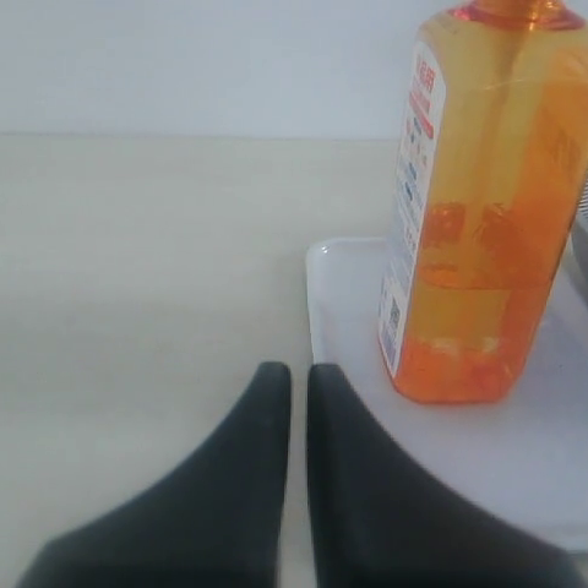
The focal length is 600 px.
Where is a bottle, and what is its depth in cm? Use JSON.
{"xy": [513, 85], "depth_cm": 24.9}
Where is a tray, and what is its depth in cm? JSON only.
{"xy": [576, 459], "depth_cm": 32.9}
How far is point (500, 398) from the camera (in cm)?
36.2
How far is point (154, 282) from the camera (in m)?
0.45
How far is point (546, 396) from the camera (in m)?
0.36
